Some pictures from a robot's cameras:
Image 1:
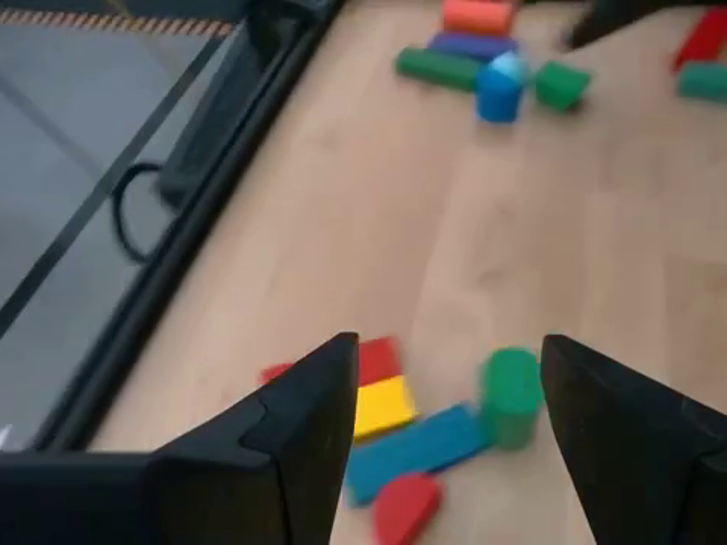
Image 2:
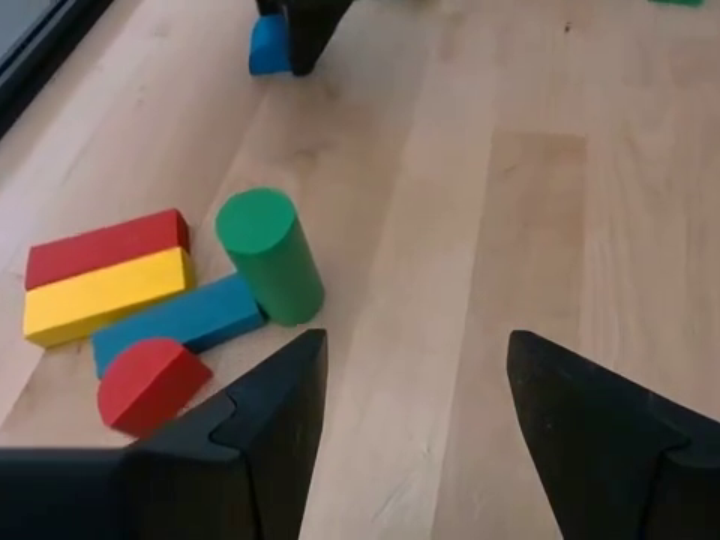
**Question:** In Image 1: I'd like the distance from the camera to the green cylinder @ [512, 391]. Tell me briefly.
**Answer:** Roughly 19.8 centimetres.

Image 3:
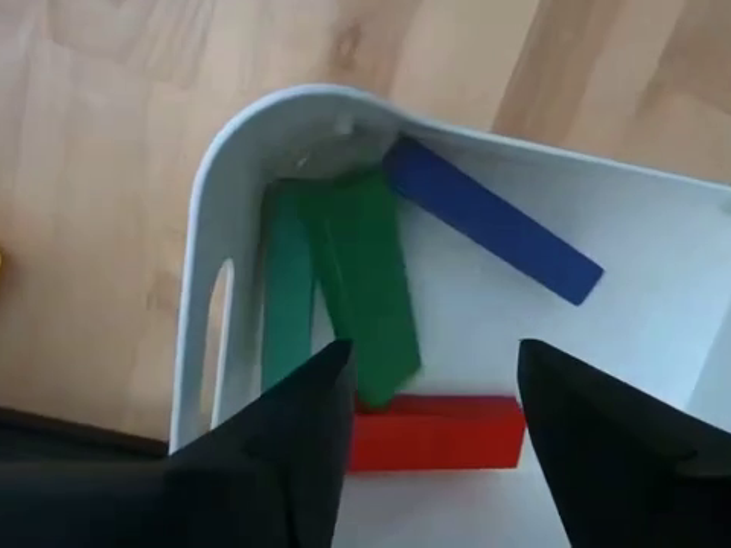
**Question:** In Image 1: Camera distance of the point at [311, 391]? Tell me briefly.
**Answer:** Close to 7.8 centimetres.

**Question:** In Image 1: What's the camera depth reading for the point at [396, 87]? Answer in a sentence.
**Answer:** Its depth is about 41.3 centimetres.

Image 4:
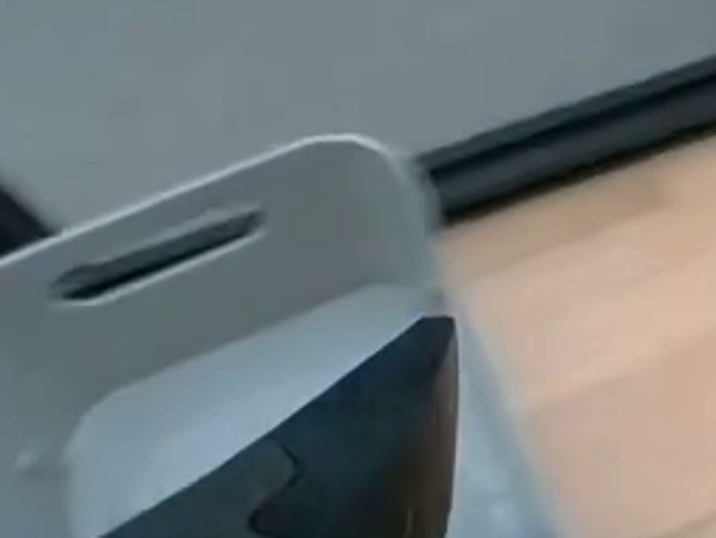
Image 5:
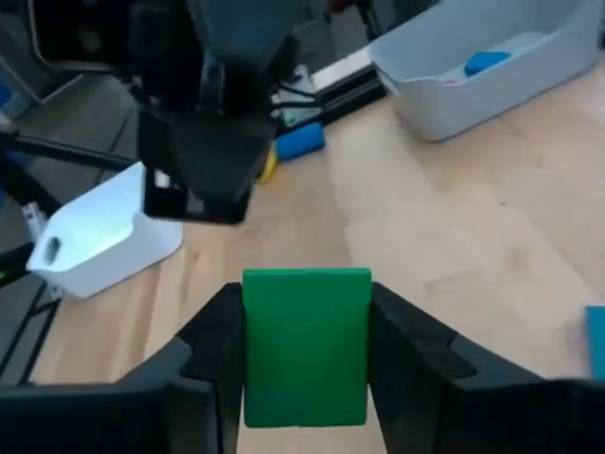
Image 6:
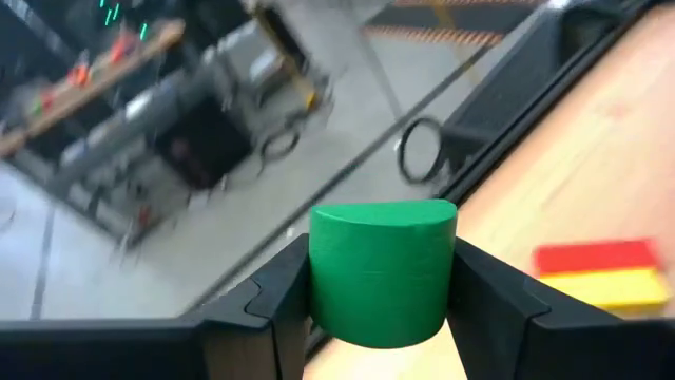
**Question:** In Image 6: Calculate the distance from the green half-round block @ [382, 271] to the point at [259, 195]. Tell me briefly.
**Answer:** Estimated: 199.0 centimetres.

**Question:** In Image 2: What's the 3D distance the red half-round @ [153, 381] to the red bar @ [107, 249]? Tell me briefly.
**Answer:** approx 8.5 centimetres

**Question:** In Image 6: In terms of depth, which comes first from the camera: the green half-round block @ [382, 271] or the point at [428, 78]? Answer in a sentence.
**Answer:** The green half-round block @ [382, 271] sits closer.

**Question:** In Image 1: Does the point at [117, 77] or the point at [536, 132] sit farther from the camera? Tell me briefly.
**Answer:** The point at [117, 77].

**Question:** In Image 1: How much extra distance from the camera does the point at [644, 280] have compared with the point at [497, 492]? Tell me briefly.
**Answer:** Just about 4.6 centimetres.

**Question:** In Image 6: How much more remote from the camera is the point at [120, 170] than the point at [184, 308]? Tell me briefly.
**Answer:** By about 71.8 centimetres.

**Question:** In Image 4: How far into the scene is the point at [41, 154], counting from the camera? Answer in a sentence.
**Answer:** It's roughly 143.9 centimetres from the lens.

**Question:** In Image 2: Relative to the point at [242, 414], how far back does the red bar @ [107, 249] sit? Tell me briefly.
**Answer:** By about 16.8 centimetres.

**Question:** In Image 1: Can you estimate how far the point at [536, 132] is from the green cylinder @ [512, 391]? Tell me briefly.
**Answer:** About 23.2 centimetres, straight-line.

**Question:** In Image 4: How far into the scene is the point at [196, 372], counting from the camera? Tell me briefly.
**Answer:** Close to 30.4 centimetres.

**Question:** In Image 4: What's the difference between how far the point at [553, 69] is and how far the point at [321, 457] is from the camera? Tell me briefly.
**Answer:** 122.3 centimetres, approximately.

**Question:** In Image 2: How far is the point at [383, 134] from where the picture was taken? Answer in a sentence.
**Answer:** It's roughly 27.4 centimetres from the lens.

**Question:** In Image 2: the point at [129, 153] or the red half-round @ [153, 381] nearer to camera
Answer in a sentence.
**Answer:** The nearer one is the red half-round @ [153, 381].

